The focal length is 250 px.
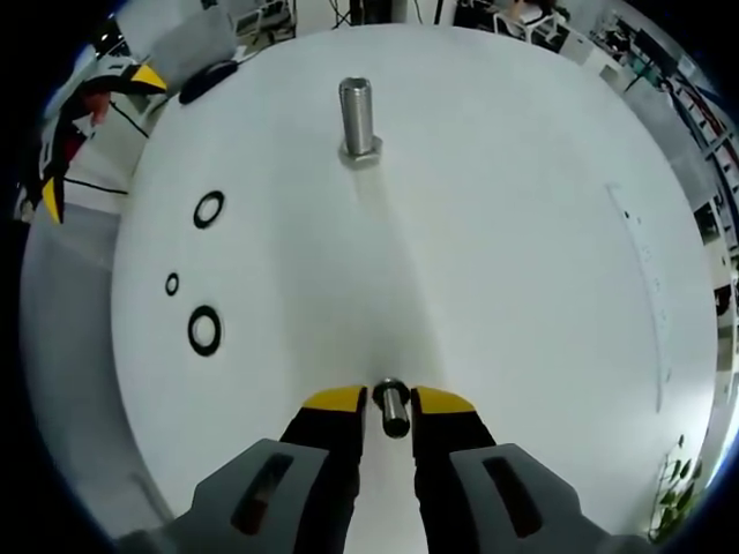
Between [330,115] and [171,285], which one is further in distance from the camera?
[330,115]

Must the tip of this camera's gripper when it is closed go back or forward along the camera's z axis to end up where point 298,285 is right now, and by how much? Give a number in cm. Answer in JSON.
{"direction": "forward", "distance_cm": 1.9}

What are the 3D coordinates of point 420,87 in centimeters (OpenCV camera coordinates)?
(4.4, -20.4, 19.4)

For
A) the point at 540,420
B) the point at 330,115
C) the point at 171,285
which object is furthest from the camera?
the point at 330,115

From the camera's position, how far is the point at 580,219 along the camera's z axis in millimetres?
158

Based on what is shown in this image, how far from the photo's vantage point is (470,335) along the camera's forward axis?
13.7 cm

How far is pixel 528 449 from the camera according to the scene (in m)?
0.12

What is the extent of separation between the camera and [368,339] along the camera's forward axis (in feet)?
0.45

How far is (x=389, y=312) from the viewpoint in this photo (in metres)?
0.14

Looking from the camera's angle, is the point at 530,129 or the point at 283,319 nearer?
the point at 283,319

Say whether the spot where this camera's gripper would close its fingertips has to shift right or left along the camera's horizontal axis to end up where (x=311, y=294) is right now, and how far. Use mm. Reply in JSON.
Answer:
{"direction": "left", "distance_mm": 44}

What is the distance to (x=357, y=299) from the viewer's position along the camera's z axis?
14.2 cm

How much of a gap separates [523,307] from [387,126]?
175 mm

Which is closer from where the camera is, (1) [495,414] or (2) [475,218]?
(1) [495,414]

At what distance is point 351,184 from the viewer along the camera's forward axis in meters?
0.16

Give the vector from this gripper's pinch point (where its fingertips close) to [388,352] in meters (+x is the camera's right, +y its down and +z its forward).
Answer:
(0.002, -0.022, 0.010)

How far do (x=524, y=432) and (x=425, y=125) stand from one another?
24.9 centimetres

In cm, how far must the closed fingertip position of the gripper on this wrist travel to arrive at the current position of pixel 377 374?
1.3

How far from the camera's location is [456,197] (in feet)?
0.52

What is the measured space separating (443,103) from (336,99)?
105 millimetres

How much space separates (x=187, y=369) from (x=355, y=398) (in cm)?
13.6

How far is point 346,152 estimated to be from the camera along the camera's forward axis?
157 mm

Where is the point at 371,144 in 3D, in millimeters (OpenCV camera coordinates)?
(-5, -94, 149)

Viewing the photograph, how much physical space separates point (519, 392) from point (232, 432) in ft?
0.63

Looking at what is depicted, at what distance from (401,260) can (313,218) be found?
0.210 ft

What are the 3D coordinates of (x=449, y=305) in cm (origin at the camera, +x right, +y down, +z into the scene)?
(4.2, 1.4, 14.1)

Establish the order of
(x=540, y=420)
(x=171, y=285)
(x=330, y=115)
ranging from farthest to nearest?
(x=330, y=115) > (x=171, y=285) > (x=540, y=420)
